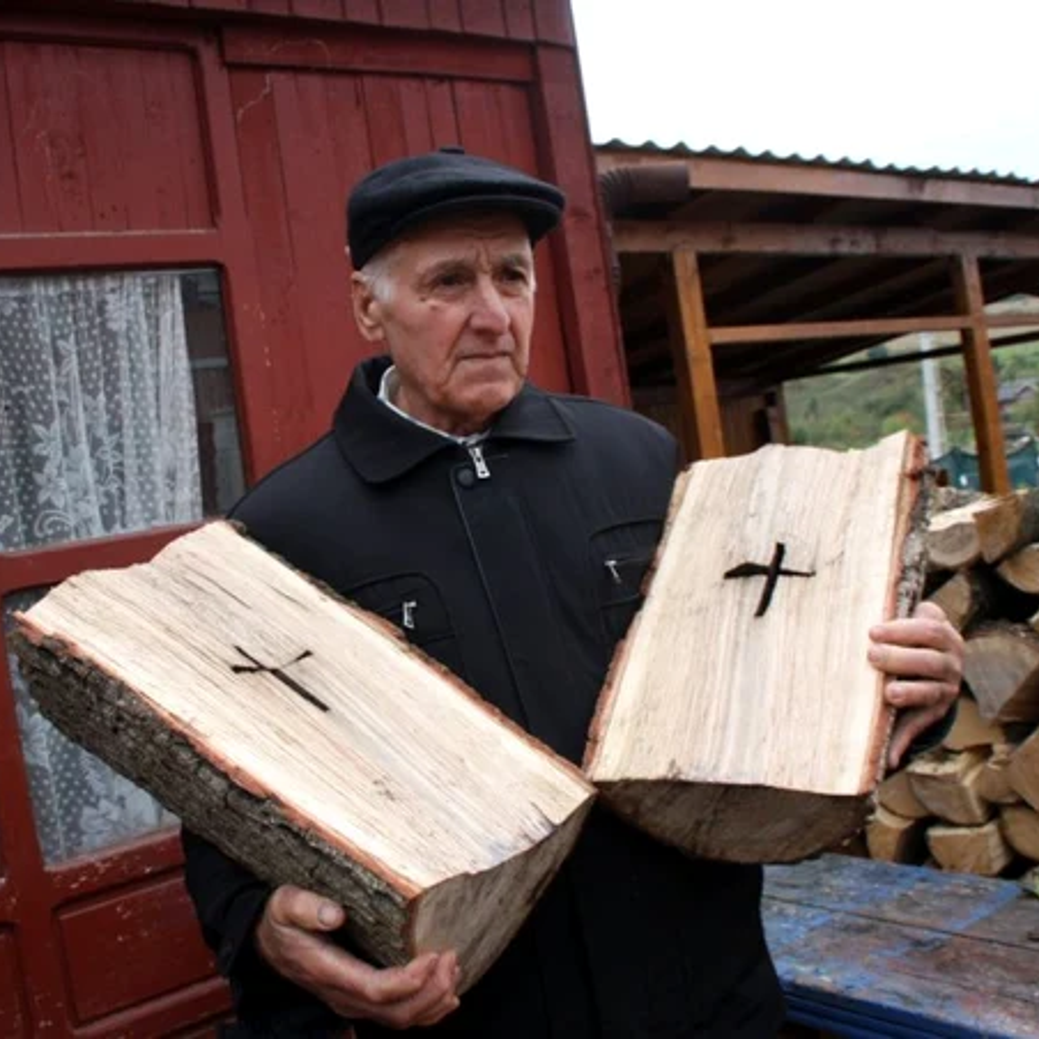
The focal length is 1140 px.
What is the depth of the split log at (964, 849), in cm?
350.4
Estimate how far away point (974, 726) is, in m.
3.592
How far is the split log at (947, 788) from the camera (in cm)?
358.3
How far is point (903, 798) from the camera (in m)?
3.758
